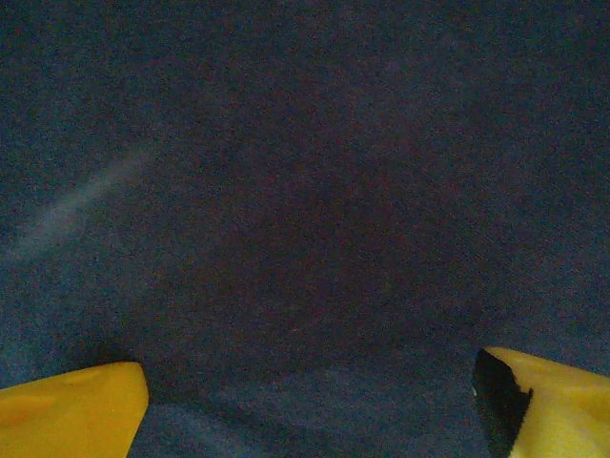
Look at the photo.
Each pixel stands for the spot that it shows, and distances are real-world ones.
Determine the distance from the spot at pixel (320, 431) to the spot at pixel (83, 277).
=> 7.5 centimetres
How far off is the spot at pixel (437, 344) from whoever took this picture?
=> 10.2 centimetres
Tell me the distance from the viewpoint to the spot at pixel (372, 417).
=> 10.6 centimetres
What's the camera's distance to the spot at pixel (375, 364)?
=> 10.1 centimetres
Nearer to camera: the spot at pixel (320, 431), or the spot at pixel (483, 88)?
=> the spot at pixel (483, 88)
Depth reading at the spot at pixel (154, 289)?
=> 8.8 centimetres
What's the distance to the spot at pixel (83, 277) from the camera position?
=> 8.5 centimetres
